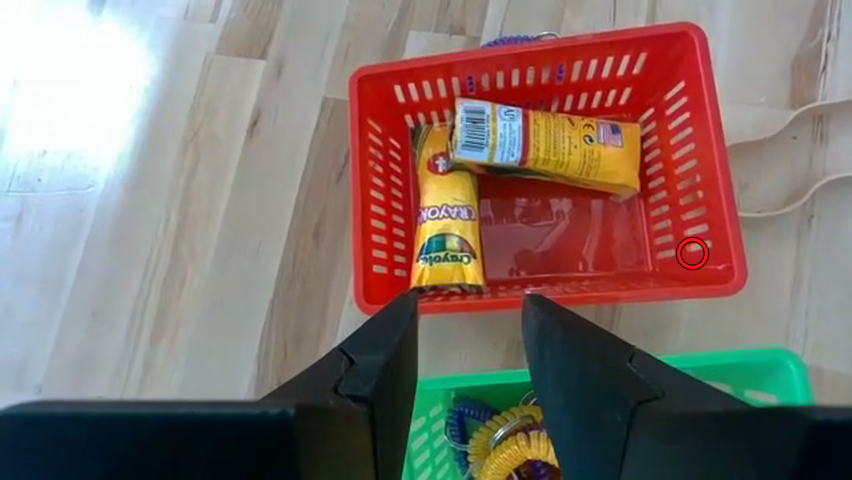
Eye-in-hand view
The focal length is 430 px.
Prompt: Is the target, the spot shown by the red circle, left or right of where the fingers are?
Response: right

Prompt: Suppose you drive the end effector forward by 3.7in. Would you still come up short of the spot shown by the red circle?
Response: No

